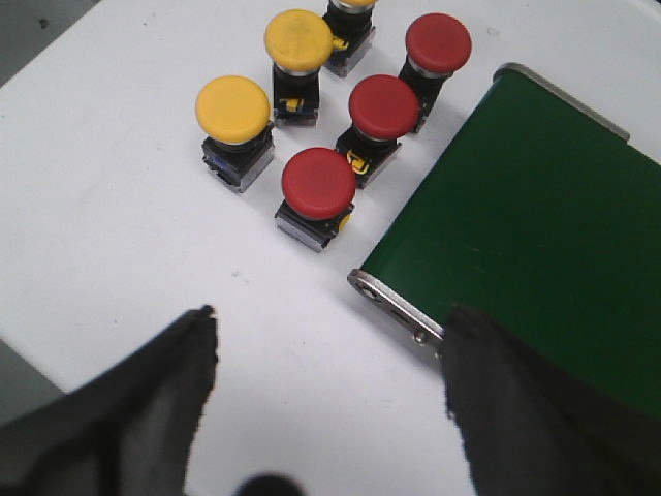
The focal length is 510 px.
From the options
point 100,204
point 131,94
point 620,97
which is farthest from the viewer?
point 620,97

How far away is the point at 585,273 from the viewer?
261 millimetres

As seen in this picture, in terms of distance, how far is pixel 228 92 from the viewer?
26.4cm

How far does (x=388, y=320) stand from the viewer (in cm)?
31.3

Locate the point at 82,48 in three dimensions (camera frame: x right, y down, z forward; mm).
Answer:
(-169, -120, 347)

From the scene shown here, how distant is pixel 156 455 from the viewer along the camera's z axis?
8.6cm

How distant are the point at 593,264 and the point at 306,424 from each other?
178mm

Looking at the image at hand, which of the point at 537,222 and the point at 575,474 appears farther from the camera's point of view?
the point at 537,222

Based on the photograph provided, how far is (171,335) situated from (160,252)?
0.221 meters

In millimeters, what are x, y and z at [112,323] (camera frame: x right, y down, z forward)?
(-128, 58, 297)

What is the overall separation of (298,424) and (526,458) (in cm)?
22.8

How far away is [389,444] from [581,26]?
0.338 meters

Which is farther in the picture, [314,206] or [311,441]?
[311,441]

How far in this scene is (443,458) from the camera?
0.962ft

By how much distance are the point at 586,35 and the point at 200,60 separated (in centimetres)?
29.1

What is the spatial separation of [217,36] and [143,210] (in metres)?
0.136

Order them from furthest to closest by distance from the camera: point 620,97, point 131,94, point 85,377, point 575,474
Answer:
1. point 620,97
2. point 131,94
3. point 85,377
4. point 575,474

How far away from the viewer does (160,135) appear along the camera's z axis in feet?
1.096

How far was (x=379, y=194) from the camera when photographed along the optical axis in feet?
1.099

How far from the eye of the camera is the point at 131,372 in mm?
87

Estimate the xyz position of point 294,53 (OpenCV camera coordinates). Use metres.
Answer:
(-0.020, -0.093, 0.275)

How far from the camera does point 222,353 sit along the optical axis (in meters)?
0.298

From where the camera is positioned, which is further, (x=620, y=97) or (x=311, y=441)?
(x=620, y=97)
